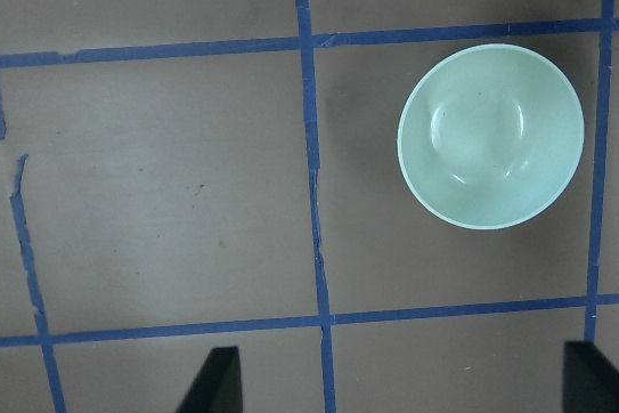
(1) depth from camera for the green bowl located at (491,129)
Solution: 43.2 cm
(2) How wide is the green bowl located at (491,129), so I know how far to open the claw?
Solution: 13.4 cm
